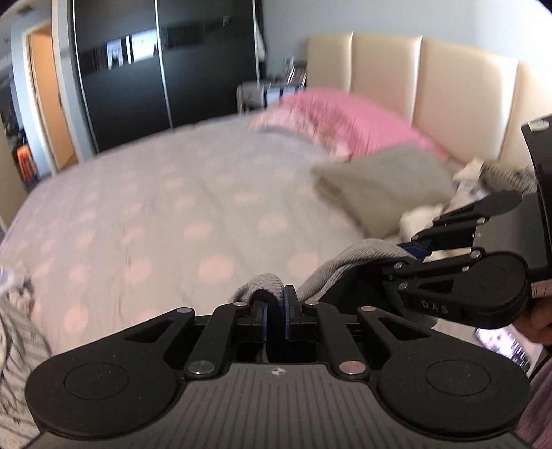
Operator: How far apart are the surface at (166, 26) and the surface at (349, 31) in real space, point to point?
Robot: Roughly 145.1 cm.
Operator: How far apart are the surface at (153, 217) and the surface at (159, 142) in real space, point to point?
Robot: Roughly 74.9 cm.
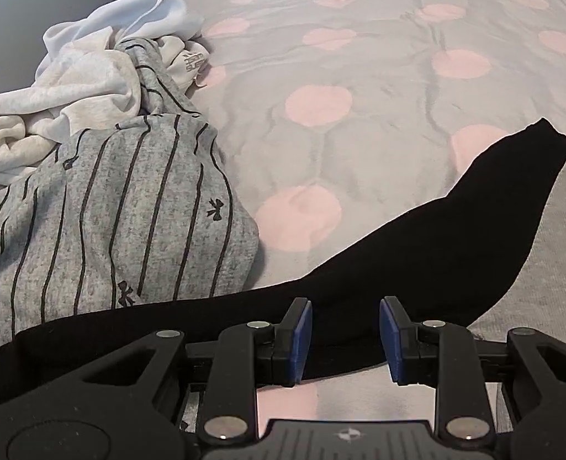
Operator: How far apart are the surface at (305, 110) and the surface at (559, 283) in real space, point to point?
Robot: Roughly 30.0 cm.
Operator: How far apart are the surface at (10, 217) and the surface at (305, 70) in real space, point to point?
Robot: Roughly 36.3 cm.
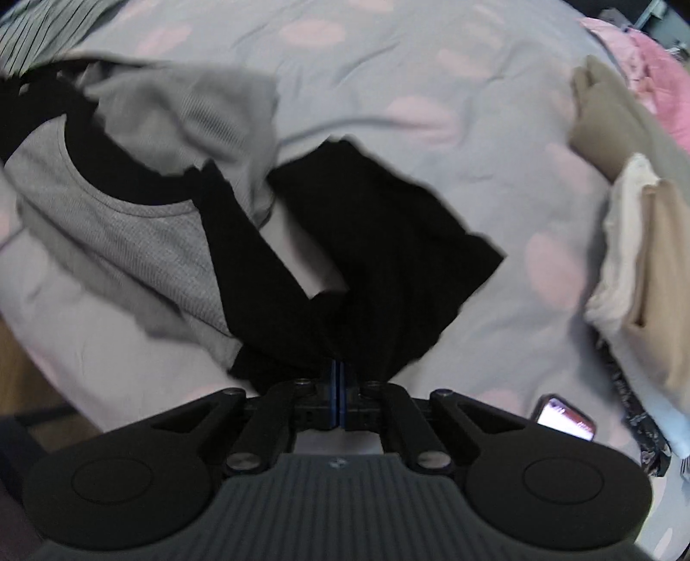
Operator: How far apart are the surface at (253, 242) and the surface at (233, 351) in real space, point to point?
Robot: Roughly 5.7 cm.
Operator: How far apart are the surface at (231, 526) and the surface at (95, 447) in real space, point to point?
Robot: Roughly 3.8 cm.
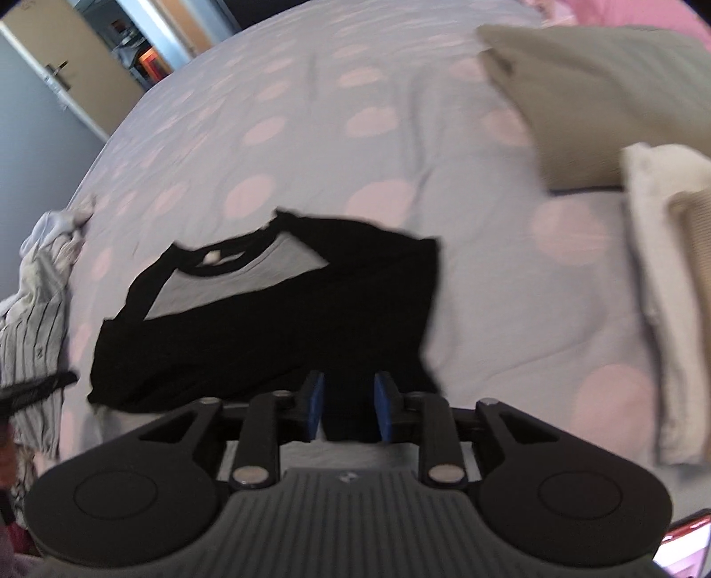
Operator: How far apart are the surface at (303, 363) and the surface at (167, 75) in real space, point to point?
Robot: Roughly 381.4 cm.
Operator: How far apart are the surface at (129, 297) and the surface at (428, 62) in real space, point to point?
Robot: Roughly 55.0 cm.
